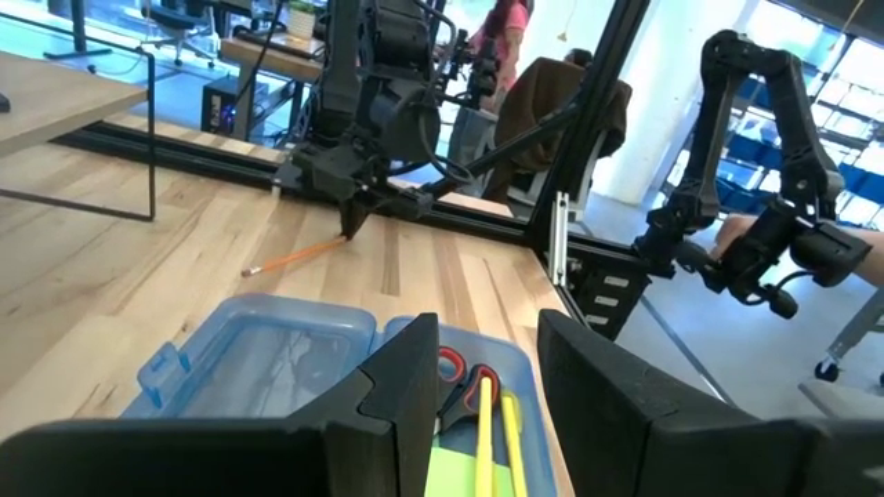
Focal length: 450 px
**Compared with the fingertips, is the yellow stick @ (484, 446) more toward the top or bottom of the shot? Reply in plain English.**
The yellow stick @ (484, 446) is nearer the bottom of the shot than the fingertips.

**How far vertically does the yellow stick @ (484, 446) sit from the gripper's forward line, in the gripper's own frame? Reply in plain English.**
7.8 inches down.

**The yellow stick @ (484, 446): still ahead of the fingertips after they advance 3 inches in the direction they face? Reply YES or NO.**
YES.

